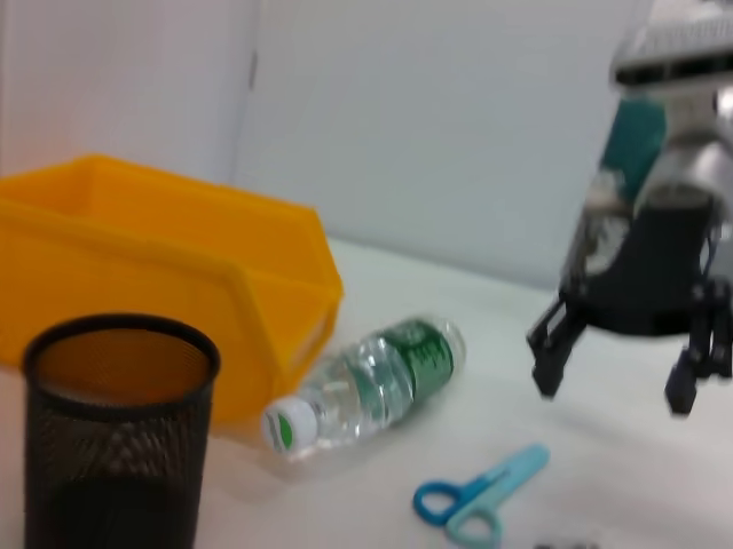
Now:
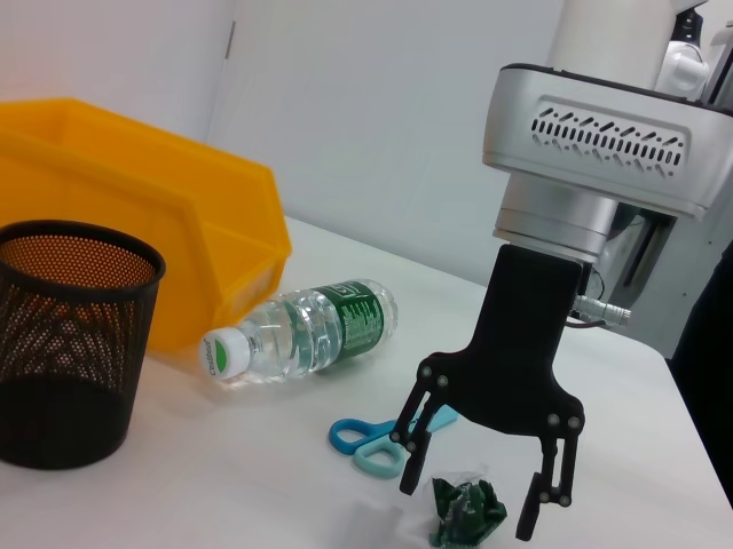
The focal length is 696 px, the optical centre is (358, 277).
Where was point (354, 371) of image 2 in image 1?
[426, 414]
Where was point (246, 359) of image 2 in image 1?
[313, 429]
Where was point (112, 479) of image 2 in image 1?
out of view
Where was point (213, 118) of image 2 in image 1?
[240, 144]
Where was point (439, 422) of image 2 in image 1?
[524, 469]
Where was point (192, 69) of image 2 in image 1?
[214, 99]
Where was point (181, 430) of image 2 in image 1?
[254, 521]
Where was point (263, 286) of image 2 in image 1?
[318, 334]
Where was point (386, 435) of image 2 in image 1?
[475, 495]
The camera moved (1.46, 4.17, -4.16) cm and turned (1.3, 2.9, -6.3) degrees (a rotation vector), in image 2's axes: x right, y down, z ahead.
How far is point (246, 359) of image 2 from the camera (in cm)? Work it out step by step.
Match in image 1: (313, 429)
Lens distortion: small
With the camera's turn undone = (313, 429) rotated by (-1.3, -2.9, 6.3) degrees = (260, 439)
Shift in y = 439 − 359 = 80 px
Pixels from centre = 439 − 277 = 162 px
Depth = (focal length × move down − pixels from centre × move ahead) / shift = (696 × 4.17 − 162 × (-4.16)) / 80 = (2902.32 − (-673.92)) / 80 = 3576.24 / 80 = 44.7 cm
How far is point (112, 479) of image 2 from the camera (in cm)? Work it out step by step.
Match in image 1: out of view, so can't triangulate
Depth by eye ≈ 35.8 cm
